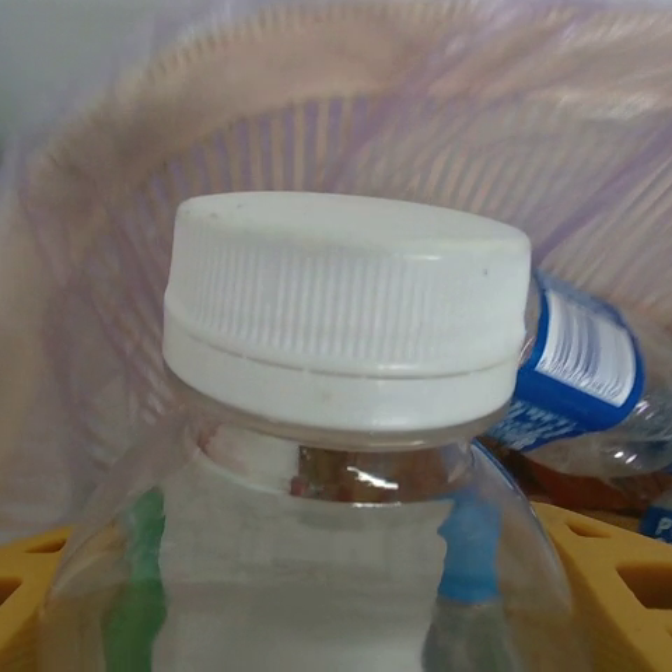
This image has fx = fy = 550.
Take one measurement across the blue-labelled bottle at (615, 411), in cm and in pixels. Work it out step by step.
Actual span ≈ 5.5 cm
Edge pixels: (598, 476), (642, 317)
Apparent span = sqrt((642 - 598)^2 + (476 - 317)^2) = 165 px
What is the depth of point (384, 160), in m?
0.148
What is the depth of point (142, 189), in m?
0.118
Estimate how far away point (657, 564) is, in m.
0.070
